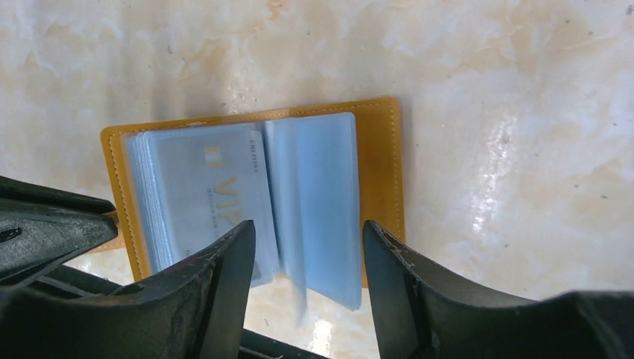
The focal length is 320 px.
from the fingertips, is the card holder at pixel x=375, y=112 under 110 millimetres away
Yes
